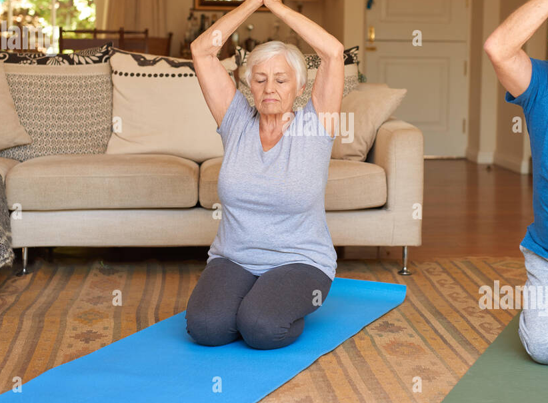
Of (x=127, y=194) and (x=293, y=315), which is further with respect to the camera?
(x=127, y=194)

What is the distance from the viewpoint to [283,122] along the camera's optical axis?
2.61 metres

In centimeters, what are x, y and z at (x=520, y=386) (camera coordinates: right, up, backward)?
(65, -49, -226)

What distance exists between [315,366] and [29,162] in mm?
1729

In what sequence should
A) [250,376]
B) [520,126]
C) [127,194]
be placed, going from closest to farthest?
1. [250,376]
2. [127,194]
3. [520,126]

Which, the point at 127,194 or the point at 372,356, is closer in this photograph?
the point at 372,356

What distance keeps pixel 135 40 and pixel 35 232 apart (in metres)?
3.54

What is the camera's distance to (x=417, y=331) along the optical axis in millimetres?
2787

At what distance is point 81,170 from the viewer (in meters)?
3.45

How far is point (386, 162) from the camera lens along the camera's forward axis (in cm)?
353

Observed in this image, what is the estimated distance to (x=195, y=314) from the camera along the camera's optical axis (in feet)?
8.35

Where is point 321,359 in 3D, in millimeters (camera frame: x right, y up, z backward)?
(137, -452, -2504)

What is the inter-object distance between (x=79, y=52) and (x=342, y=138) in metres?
1.43

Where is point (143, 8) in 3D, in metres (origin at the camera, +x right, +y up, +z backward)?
(-1.11, 1.65, -7.36)

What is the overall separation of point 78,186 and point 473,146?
472cm

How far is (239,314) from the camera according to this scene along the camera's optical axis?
2.49 metres

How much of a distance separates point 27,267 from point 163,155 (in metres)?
0.73

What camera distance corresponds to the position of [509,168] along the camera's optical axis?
6.86 m

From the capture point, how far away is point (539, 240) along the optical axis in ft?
7.99

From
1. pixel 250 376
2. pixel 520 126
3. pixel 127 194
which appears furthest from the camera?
pixel 520 126

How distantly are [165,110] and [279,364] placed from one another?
181 cm

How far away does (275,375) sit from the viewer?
233 cm

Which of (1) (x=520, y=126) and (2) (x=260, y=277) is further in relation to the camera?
(1) (x=520, y=126)
